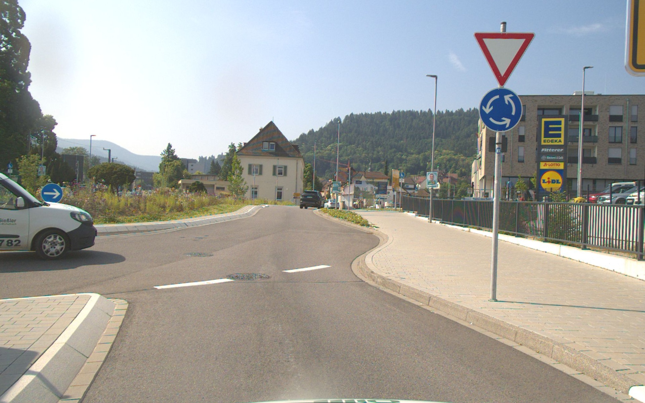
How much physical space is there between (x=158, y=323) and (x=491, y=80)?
5.50 metres

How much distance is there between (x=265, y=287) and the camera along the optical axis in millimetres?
8617

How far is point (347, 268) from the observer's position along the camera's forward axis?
1119cm

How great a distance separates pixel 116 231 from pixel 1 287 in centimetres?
806

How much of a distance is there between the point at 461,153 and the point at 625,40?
8.36ft

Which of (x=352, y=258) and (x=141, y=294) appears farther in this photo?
(x=352, y=258)

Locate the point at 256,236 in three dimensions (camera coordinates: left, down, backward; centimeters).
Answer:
(228, 116, -1738)

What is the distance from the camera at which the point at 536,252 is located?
13.7 m

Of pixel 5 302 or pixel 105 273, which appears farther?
pixel 105 273

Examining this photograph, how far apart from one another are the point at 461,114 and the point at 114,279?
6.25 meters

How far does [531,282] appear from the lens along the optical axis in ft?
29.8

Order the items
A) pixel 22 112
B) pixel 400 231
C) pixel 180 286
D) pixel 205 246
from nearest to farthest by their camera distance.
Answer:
pixel 180 286, pixel 205 246, pixel 400 231, pixel 22 112

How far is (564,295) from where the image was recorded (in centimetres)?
793

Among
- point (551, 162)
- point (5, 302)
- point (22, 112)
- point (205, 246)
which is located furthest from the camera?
point (22, 112)

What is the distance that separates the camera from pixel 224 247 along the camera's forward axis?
1429 centimetres

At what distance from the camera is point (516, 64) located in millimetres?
7564

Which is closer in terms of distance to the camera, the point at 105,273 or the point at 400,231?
the point at 105,273

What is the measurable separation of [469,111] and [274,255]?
6884 millimetres

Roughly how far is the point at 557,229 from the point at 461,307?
8.46 metres

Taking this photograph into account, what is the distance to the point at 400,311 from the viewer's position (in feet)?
23.3

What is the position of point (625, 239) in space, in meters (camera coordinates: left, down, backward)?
(-5.98, 0.79, -10.89)

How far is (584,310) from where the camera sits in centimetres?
684

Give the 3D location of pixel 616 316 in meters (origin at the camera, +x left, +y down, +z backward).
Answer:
(-3.42, 1.34, -6.42)
